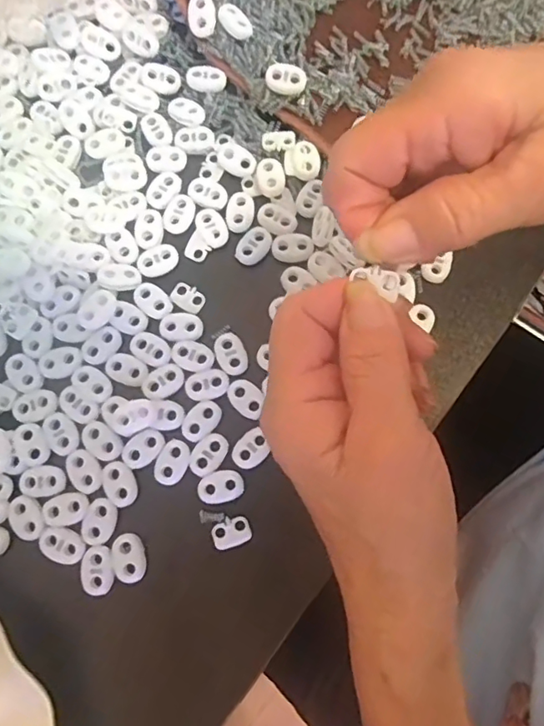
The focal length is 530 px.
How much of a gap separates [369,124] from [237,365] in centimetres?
14.0

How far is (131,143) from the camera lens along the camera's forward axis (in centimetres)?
31.0

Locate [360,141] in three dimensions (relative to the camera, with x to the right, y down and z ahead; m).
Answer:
(0.029, -0.073, 0.176)

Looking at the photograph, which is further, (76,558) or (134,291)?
(134,291)

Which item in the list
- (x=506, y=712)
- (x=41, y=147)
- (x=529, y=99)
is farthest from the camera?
(x=41, y=147)

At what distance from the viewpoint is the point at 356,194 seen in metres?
0.19

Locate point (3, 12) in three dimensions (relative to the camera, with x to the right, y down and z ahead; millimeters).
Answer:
(-160, -209, 324)

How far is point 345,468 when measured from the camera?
17.1 cm

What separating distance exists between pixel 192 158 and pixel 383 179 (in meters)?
0.16

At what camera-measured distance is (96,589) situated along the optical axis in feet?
0.85

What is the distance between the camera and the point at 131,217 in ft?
0.98

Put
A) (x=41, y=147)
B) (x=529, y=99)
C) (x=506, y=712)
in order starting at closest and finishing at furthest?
(x=529, y=99)
(x=506, y=712)
(x=41, y=147)

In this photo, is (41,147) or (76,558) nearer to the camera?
(76,558)

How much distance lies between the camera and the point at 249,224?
0.29 metres

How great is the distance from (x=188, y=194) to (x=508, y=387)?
0.37m

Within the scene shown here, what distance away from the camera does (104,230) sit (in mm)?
291

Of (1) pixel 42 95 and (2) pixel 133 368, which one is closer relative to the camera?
(2) pixel 133 368

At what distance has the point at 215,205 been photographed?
0.30 m

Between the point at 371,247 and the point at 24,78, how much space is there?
25.6 centimetres

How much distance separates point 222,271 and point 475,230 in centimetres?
15.3

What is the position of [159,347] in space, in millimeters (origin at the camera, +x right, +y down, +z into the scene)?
(-59, -8, 281)

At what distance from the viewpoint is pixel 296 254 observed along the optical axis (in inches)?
11.39

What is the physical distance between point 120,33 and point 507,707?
0.42 m
